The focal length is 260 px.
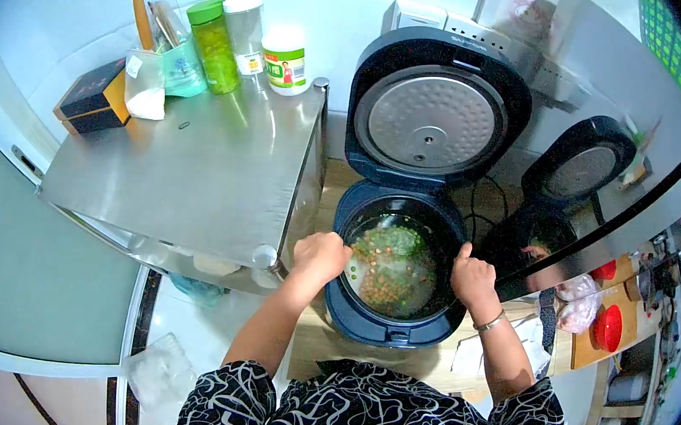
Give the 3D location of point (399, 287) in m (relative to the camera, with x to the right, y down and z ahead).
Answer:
(0.121, 0.152, 0.508)

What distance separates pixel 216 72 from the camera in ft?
1.378

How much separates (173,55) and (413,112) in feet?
1.535

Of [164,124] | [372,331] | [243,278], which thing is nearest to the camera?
[372,331]

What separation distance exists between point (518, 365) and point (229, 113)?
70.2 cm

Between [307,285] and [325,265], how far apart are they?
3.8 centimetres

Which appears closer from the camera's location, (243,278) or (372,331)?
(372,331)

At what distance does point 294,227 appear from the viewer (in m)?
0.715

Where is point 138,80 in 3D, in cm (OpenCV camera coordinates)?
(-41.8, -28.6, 37.2)

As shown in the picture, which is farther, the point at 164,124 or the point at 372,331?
the point at 164,124

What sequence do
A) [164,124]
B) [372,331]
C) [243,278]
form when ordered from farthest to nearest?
[243,278], [164,124], [372,331]

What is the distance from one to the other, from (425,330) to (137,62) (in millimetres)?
750

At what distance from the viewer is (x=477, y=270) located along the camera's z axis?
36.4 centimetres

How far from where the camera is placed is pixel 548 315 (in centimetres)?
60.0

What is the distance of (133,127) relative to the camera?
0.434 meters

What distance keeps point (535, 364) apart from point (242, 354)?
0.795 m

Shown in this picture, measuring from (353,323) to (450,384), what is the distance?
371 millimetres

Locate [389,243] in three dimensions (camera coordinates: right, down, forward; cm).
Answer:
(10.3, 6.5, 54.3)

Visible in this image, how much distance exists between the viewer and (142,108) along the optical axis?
1.353ft

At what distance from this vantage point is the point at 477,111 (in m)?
0.306

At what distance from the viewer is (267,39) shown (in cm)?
38.2

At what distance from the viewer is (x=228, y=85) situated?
0.458m
